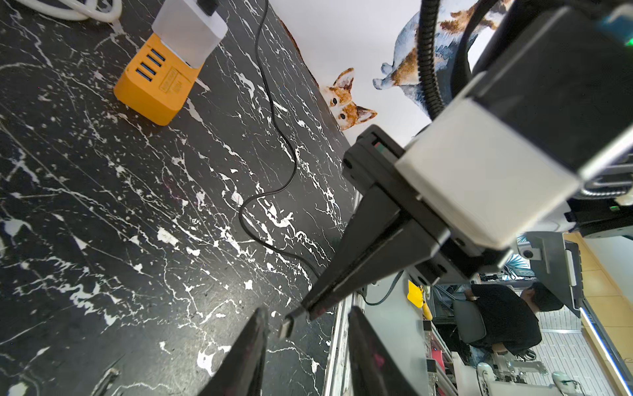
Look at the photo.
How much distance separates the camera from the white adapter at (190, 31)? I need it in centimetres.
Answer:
About 21.6 centimetres.
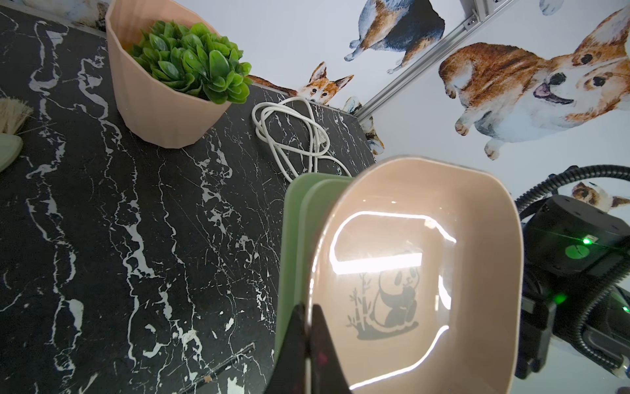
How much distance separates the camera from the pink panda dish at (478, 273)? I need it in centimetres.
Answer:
About 14.1 centimetres.
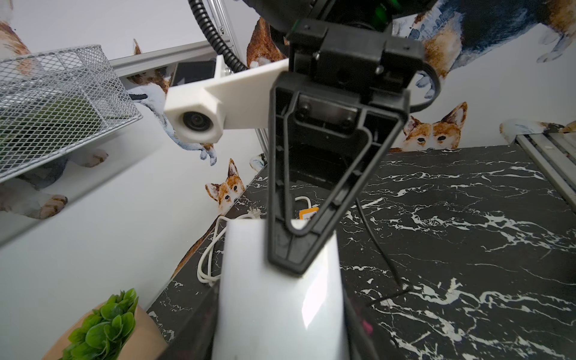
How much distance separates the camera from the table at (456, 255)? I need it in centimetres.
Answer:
About 32.4 centimetres.
